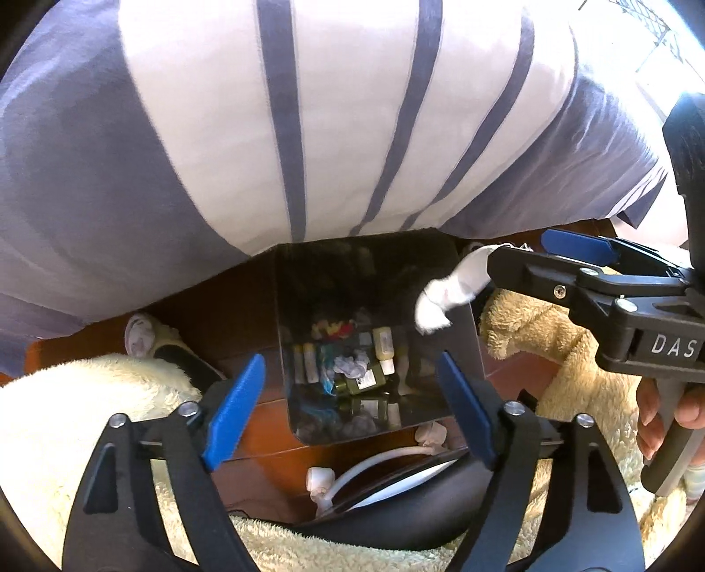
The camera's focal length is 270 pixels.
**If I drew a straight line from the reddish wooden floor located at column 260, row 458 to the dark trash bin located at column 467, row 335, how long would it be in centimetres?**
Approximately 37.9 centimetres.

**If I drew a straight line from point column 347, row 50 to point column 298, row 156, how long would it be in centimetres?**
Approximately 5.1 centimetres.

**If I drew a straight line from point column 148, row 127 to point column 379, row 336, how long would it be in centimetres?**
Approximately 42.4 centimetres.

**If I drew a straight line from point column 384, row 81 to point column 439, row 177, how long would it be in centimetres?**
Approximately 9.1 centimetres.

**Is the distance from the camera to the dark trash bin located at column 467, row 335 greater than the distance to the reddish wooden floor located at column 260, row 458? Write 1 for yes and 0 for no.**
0

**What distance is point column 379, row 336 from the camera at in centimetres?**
Approximately 44.4 centimetres.

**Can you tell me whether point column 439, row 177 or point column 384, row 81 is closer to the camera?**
Point column 384, row 81.

